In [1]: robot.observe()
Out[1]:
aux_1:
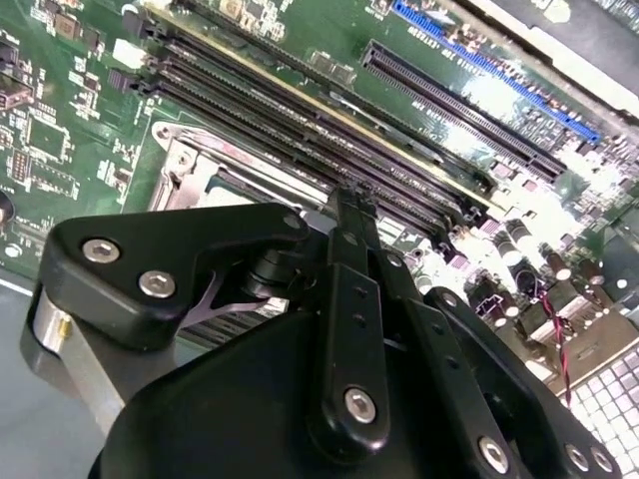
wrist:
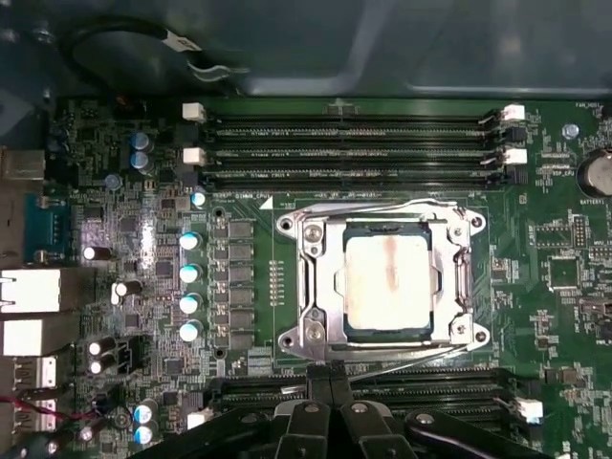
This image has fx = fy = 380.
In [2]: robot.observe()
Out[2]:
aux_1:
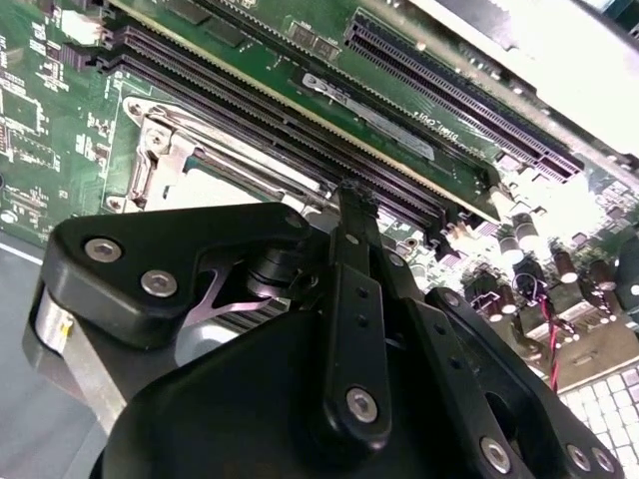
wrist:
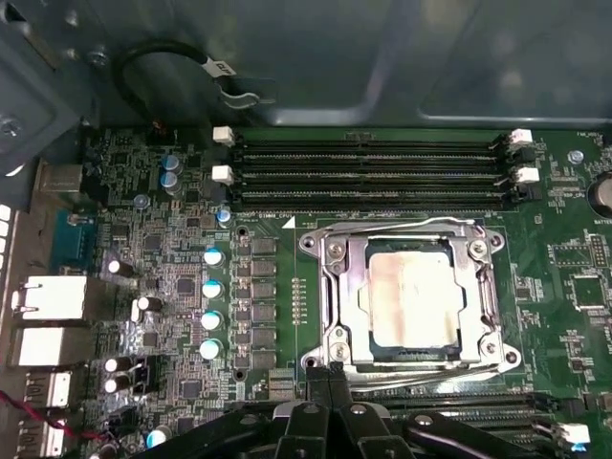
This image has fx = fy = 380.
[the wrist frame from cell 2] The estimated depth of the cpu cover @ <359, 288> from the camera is 17.5 cm.
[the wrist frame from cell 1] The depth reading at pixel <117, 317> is 17.6 cm.
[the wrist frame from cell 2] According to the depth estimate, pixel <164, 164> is 18.3 cm from the camera.
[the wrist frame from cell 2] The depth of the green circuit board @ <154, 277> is 17.8 cm.
